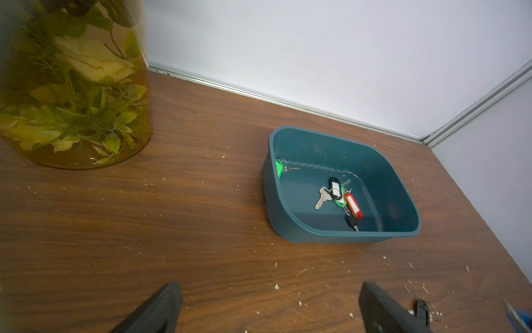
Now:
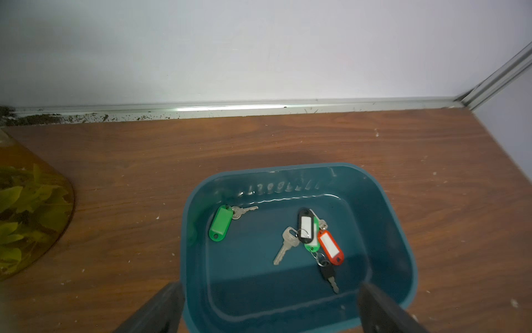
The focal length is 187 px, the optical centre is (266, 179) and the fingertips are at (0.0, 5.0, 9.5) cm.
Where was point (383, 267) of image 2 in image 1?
[391, 223]
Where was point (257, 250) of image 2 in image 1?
[302, 197]
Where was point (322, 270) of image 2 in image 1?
[349, 219]
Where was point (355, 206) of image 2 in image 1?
[368, 183]
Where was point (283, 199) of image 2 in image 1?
[318, 166]
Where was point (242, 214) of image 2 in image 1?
[289, 170]
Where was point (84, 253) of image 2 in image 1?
[163, 166]
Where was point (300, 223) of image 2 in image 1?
[331, 186]
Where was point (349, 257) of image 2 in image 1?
[366, 216]
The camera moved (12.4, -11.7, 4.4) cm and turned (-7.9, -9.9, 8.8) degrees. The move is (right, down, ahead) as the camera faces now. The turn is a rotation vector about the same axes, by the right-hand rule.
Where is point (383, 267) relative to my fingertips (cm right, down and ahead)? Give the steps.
In image 1: (391, 223)
Lens distortion: small
Without the rotation = (391, 223) rotated by (7.9, 9.9, -8.8) degrees = (446, 176)
Shift in y = 176 - 267 = -91 px
Pixels from centre = 176 - 179 = -3 px
Depth = (focal length * move down - pixels from centre * move ahead) / shift = (187 * (-11.7) - (-3) * 4.4) / (-91) = (-2187.9 - (-13.2)) / (-91) = -2174.7 / (-91) = 23.9 cm
Right of the camera: about 15.0 cm
Down from the camera: about 10.5 cm
From the fingertips = (right, down, depth) - fingertips = (15.0, 10.5, 23.9) - (0.0, 5.0, 9.5) = (15.0, 5.5, 14.4) cm
Between the fingers? no
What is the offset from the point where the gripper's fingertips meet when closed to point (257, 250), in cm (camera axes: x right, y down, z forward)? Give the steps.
In image 1: (302, 197)
Lens distortion: small
Without the rotation = (302, 197) rotated by (7.9, 9.9, -8.8) degrees = (337, 163)
Shift in y = 163 - 250 = -87 px
Pixels from centre = 163 - 179 = -16 px
Depth = (focal length * move down - pixels from centre * move ahead) / shift = (187 * (-11.7) - (-16) * 4.4) / (-87) = (-2187.9 - (-70.4)) / (-87) = -2117.5 / (-87) = 24.3 cm
Right of the camera: about -1.1 cm
Down from the camera: about 8.7 cm
From the fingertips = (right, down, depth) - fingertips = (-1.1, 8.7, 24.3) - (0.0, 5.0, 9.5) = (-1.1, 3.7, 14.8) cm
Between the fingers? no
